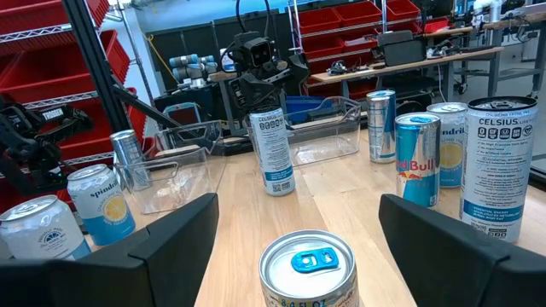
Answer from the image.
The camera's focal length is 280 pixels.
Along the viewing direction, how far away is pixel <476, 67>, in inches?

143.5 inches.

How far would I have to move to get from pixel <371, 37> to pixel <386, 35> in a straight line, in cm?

72.7 centimetres.

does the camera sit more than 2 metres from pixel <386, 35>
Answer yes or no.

Yes.

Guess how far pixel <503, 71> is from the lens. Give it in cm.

338.4 centimetres.

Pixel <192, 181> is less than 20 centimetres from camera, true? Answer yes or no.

No.

